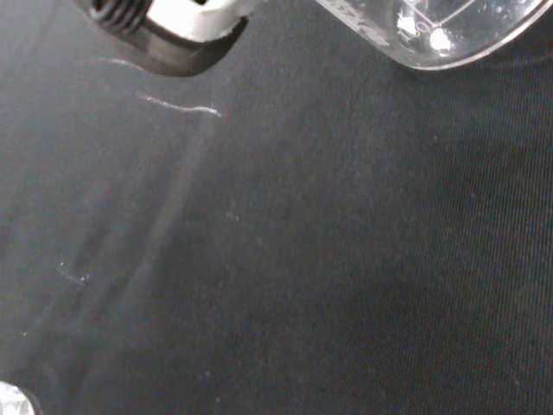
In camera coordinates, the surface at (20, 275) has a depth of 23.8 cm.
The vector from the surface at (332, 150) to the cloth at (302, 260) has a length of 3.6 cm.
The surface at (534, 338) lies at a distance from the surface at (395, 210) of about 4.5 cm.
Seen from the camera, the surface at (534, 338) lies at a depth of 10.5 cm.
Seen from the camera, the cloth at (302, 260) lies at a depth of 14.7 cm.
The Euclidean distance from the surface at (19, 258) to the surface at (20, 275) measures 1.1 cm.
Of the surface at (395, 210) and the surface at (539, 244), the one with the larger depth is the surface at (395, 210).
